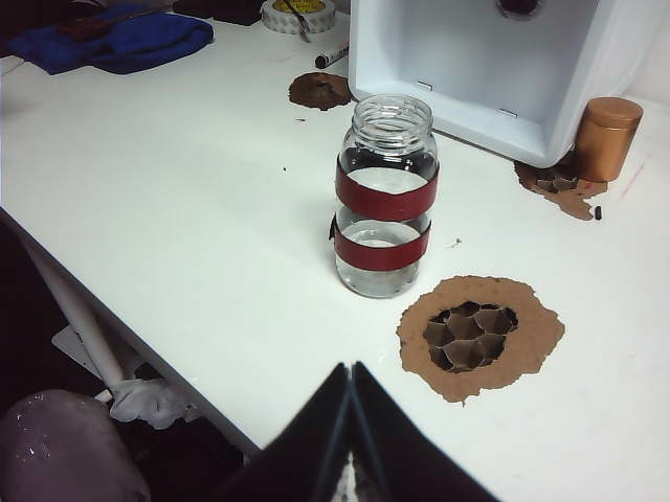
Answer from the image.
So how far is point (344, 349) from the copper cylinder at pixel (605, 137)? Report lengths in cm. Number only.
30.9

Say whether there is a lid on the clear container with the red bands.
No, its top is open.

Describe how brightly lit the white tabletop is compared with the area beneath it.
Tabletop bright, area beneath dark

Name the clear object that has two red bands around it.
A glass jar

